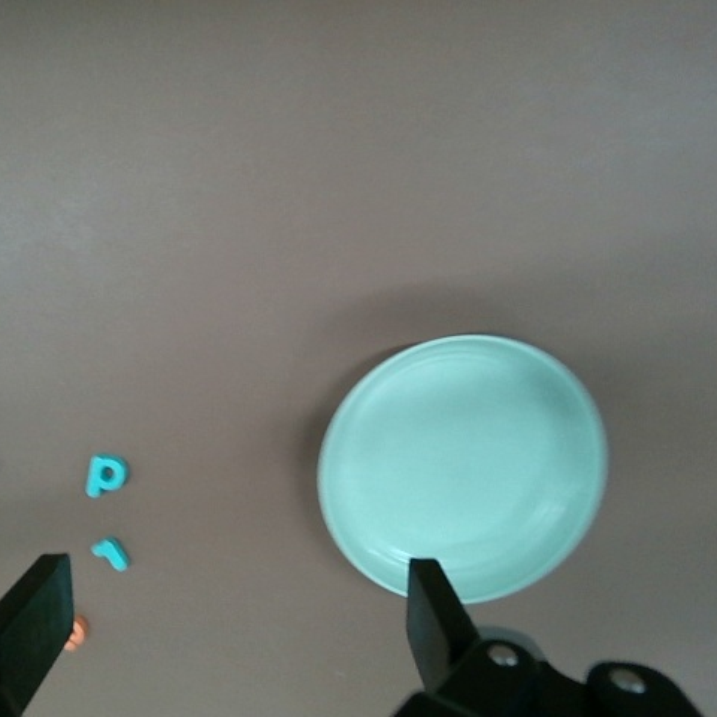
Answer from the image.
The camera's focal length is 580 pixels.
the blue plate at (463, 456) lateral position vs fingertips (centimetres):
14.5 to the right
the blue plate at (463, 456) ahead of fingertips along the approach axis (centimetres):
25.2
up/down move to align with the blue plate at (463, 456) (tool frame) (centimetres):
3.9 down
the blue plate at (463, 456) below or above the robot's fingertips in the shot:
above
